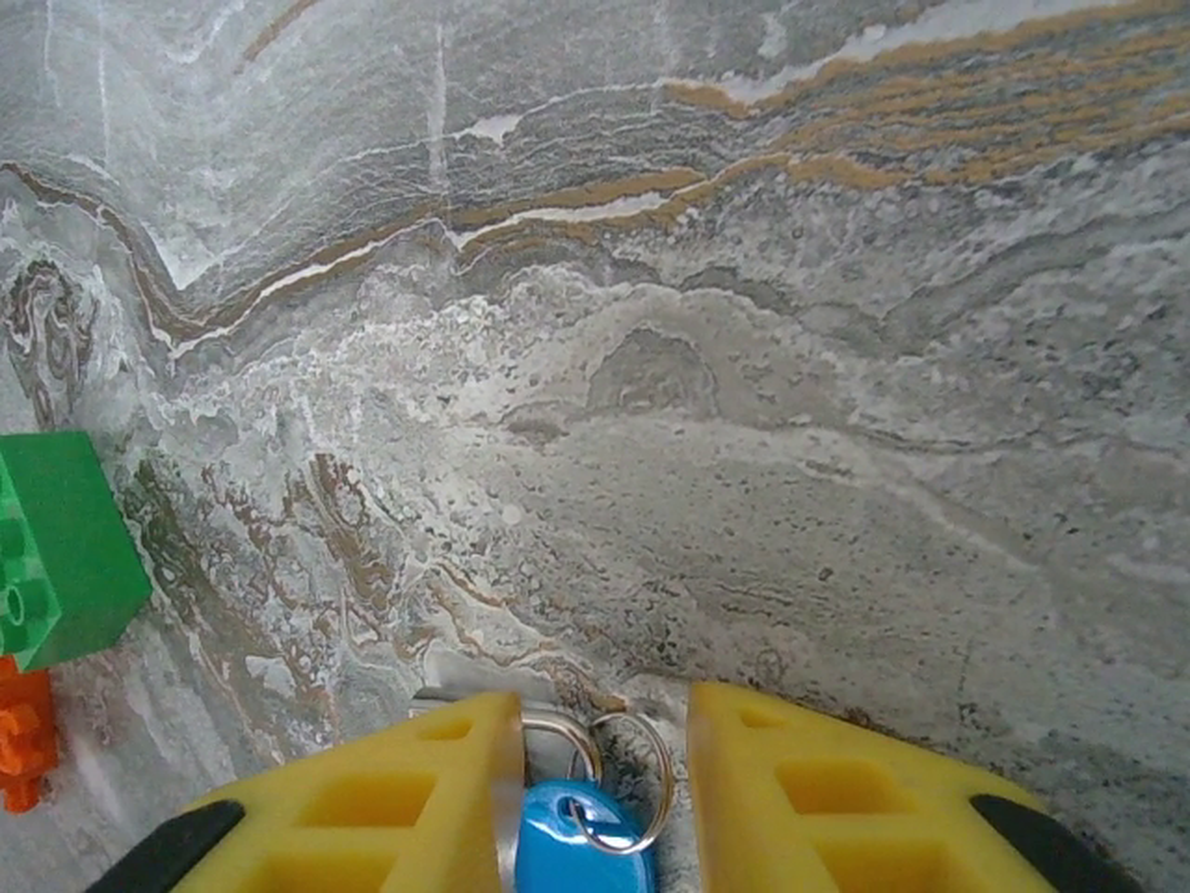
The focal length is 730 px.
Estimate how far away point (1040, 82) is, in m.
0.070
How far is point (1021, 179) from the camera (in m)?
0.071
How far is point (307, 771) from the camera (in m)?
0.070
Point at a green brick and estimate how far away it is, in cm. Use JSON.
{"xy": [77, 585], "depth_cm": 16.1}
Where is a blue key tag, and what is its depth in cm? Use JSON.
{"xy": [560, 860], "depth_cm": 10.2}
